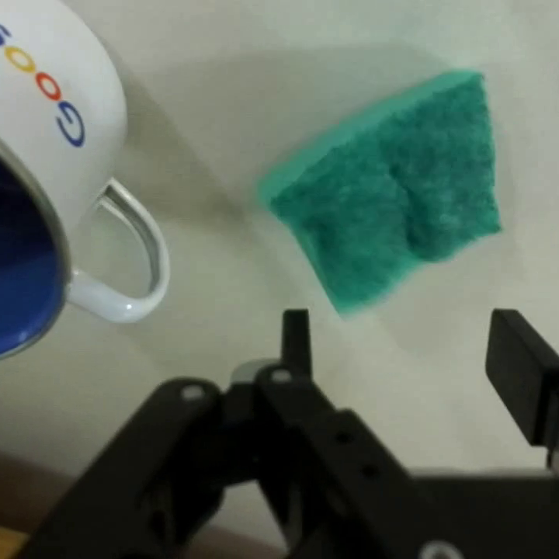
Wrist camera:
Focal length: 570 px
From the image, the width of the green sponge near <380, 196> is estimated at 8.4 centimetres.
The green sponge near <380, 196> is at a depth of 22.0 centimetres.
